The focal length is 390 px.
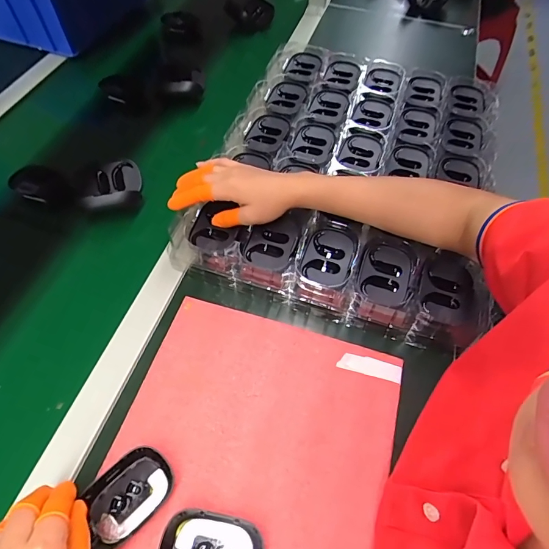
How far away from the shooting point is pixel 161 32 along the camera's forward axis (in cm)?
93.6

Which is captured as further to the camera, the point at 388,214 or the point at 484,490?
the point at 388,214

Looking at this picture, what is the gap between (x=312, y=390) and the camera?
1.414 ft

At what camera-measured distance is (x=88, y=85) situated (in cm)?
86.8

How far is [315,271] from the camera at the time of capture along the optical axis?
0.47 metres

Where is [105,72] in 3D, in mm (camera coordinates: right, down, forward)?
(-367, -438, 848)

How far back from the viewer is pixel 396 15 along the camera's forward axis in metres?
0.98

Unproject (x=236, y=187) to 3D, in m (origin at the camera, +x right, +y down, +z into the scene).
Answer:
(-0.045, -0.104, 0.465)

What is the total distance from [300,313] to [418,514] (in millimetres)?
253

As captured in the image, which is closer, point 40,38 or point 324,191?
point 324,191

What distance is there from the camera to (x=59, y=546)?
0.28m

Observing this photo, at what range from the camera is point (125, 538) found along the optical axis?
0.35m

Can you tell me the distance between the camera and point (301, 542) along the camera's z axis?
353mm

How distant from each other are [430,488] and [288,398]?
0.575 feet

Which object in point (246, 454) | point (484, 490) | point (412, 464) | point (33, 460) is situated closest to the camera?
point (484, 490)

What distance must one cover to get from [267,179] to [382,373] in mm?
263

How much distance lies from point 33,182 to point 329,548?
0.59m

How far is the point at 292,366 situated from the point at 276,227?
178 mm

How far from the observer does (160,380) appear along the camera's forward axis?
1.404ft

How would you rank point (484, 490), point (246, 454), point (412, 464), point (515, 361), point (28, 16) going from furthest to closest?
1. point (28, 16)
2. point (246, 454)
3. point (412, 464)
4. point (515, 361)
5. point (484, 490)

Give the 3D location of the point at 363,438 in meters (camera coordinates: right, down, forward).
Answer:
(0.093, 0.170, 0.404)

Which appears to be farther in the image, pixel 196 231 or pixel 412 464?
pixel 196 231
